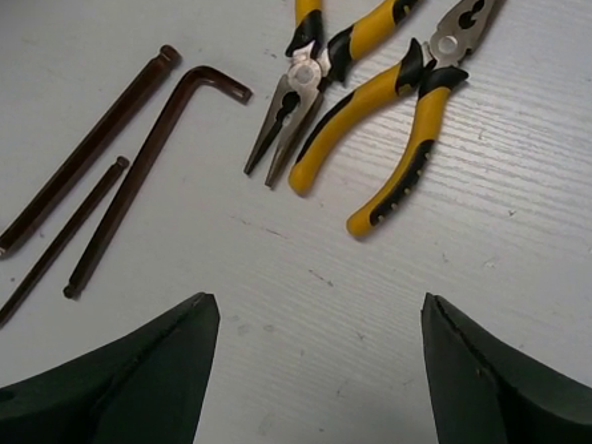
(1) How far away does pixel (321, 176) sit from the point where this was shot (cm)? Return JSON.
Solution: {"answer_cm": 28.0}
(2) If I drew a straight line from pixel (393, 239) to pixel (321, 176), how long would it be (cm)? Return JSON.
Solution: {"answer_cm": 5.1}
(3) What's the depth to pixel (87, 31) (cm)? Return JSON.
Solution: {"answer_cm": 33.2}
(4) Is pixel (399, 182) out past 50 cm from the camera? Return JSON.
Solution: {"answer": false}
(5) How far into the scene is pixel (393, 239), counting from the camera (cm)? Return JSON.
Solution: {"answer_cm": 26.5}
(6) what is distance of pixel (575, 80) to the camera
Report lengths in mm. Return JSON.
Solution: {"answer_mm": 244}
